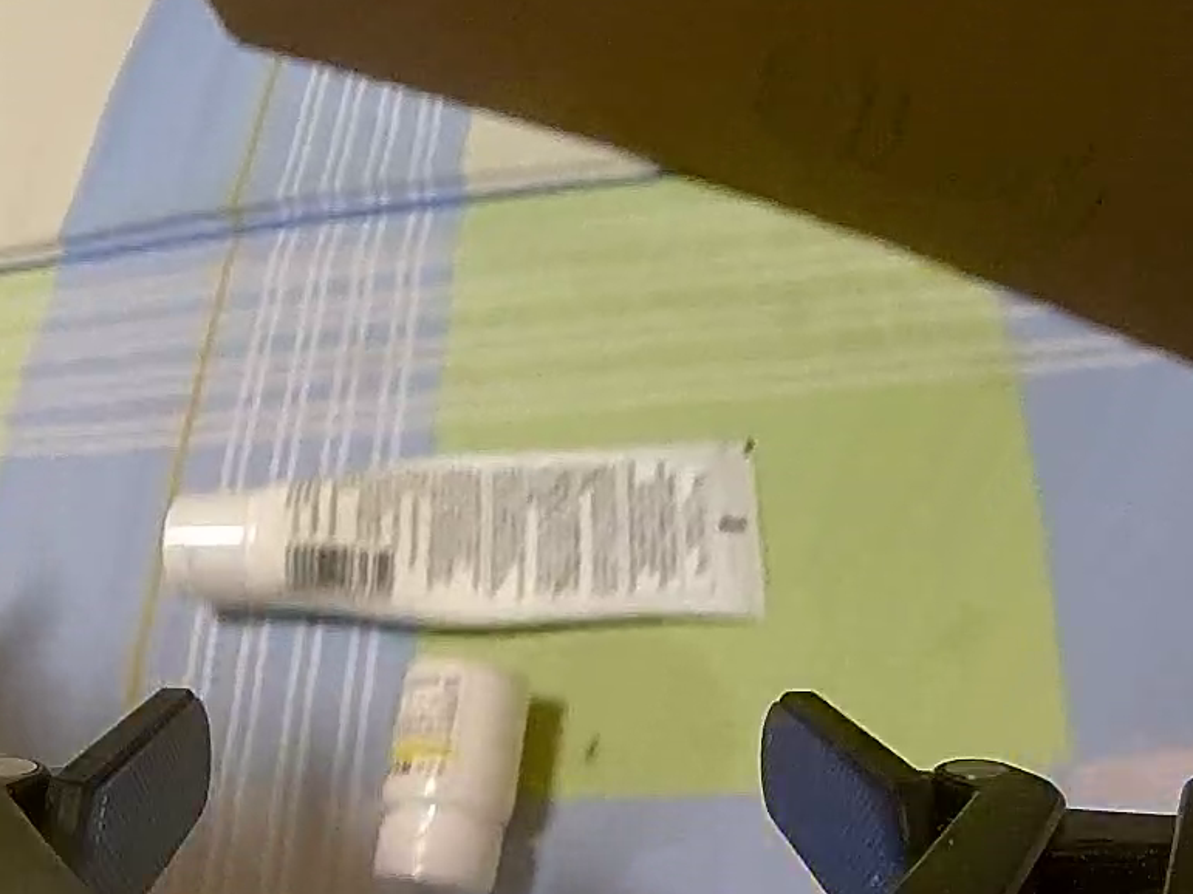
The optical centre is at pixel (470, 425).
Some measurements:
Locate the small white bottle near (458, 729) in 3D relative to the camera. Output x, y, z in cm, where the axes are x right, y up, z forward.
[-0.5, -6.0, 23.1]
